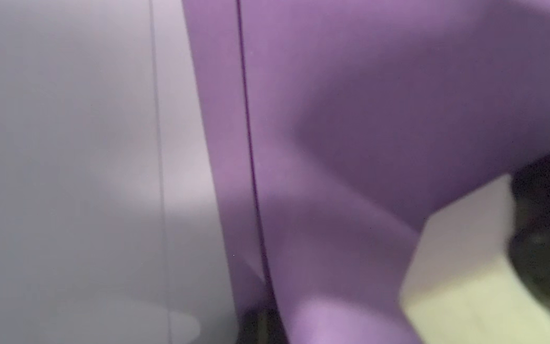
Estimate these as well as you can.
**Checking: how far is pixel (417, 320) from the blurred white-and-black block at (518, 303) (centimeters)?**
1.6 cm

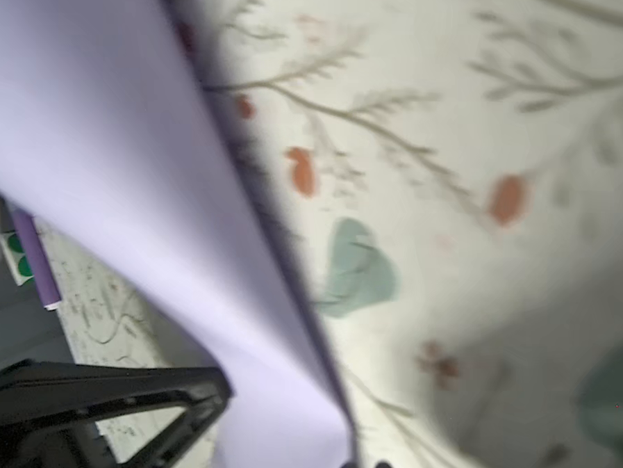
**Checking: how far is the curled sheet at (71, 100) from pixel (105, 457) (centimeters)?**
13.2 cm

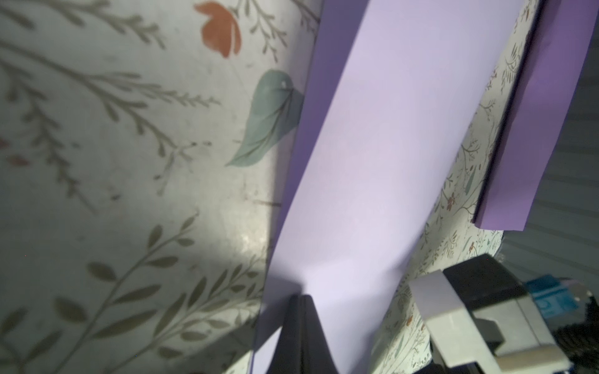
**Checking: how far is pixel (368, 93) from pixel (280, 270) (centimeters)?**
7.1 cm

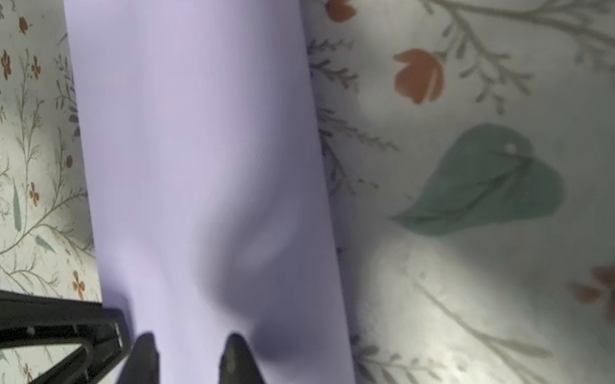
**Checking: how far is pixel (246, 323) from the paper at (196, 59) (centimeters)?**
6.1 cm

